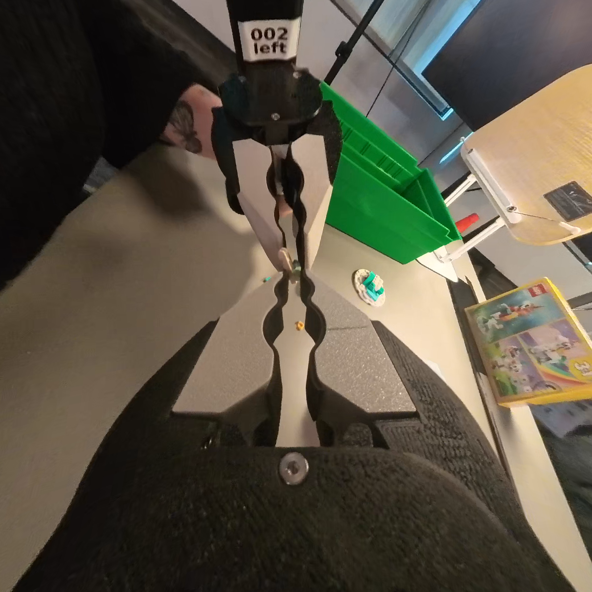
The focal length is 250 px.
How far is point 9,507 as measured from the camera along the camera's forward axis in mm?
123

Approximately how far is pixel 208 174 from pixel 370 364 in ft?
1.044

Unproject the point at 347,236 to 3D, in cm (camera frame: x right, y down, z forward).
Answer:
(8.8, -10.1, 42.1)

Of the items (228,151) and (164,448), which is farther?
(228,151)

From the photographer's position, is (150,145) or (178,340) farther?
(150,145)

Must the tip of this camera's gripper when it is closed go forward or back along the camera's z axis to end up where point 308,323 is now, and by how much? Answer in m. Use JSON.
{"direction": "back", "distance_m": 0.044}

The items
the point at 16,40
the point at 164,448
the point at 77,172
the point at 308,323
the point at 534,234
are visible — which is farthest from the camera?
the point at 534,234

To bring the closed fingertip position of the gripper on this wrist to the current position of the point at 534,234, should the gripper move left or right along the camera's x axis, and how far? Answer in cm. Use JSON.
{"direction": "right", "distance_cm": 39.4}

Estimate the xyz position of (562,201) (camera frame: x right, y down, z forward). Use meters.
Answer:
(0.431, -0.152, 0.402)

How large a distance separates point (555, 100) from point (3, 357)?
2.776 ft

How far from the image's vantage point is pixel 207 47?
213.6cm

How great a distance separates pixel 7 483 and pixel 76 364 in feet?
0.202

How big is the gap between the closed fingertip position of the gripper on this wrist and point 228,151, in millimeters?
97

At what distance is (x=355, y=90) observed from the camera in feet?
7.574

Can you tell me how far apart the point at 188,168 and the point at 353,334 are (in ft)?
1.000

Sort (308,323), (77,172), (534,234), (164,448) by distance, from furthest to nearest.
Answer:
(534,234) > (77,172) > (308,323) > (164,448)

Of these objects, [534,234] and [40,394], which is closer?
[40,394]

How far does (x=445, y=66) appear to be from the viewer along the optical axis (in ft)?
3.576

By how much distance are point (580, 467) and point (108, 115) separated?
12.135 feet

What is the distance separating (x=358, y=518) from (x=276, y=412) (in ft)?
0.601

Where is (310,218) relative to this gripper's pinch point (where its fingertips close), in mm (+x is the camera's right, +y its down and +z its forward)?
(10, -35, 4)

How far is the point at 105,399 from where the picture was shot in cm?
16.1

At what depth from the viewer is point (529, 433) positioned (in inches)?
17.36

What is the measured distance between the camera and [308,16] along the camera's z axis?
2.009m

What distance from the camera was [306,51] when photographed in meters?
2.175

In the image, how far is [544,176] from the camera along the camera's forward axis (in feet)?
1.426

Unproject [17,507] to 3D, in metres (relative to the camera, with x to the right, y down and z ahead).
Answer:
(-0.139, 0.106, 0.124)
